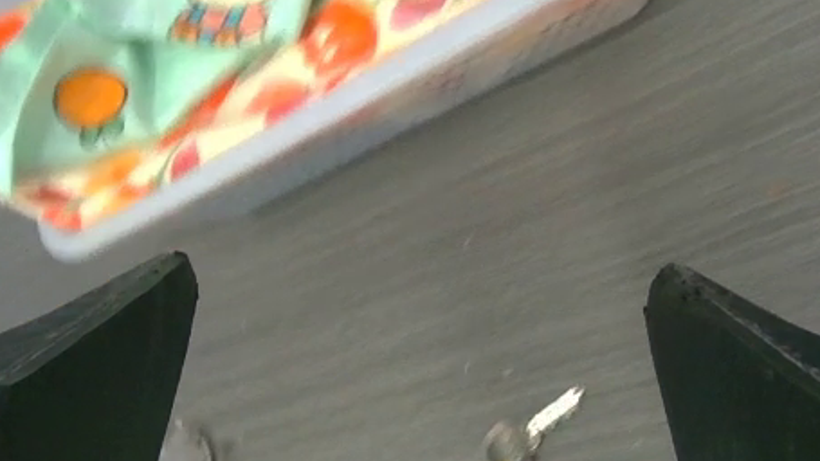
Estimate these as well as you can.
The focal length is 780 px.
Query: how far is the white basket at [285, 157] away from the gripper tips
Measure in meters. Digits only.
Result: 0.185
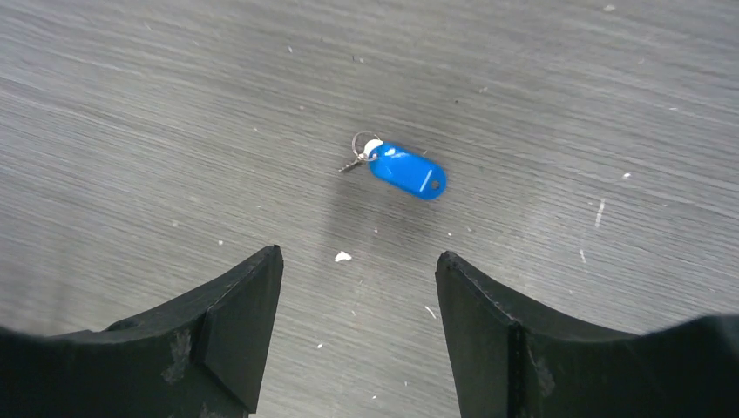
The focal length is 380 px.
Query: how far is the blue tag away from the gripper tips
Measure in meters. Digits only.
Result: 0.091
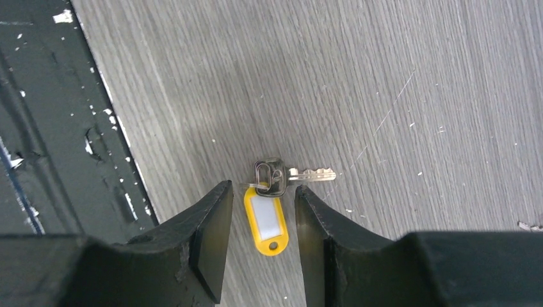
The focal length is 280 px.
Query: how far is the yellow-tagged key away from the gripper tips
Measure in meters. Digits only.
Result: 0.028
